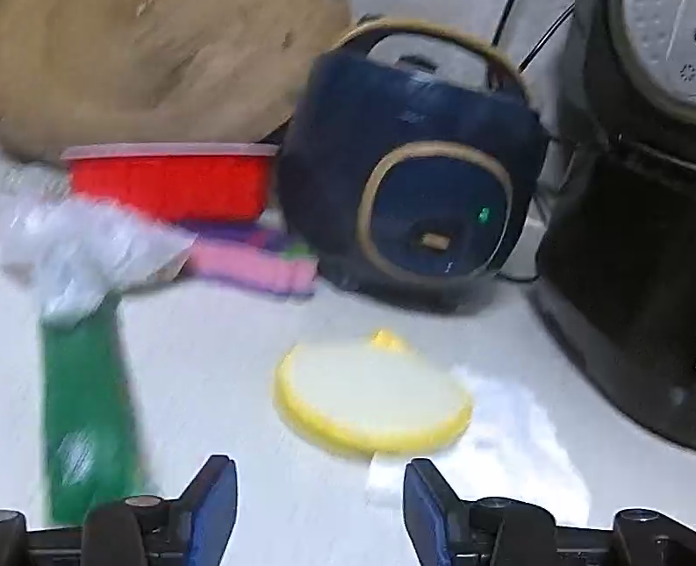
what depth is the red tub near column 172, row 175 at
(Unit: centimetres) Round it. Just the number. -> 48
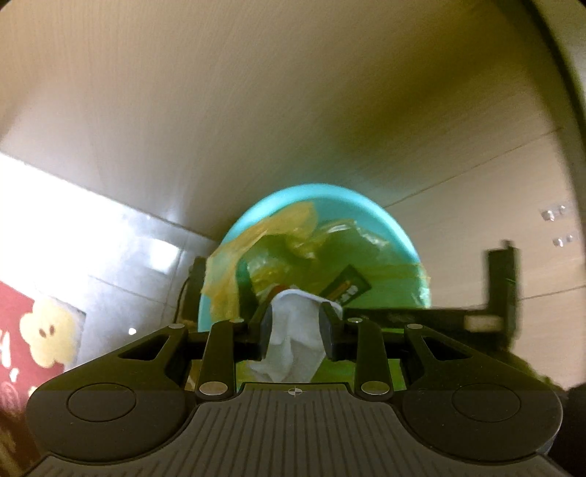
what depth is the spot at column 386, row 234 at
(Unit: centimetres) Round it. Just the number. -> 38
